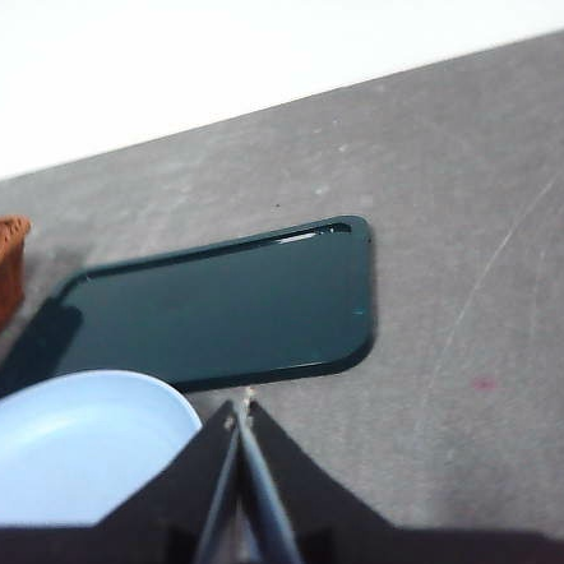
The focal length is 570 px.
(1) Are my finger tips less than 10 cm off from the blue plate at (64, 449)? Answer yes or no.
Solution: no
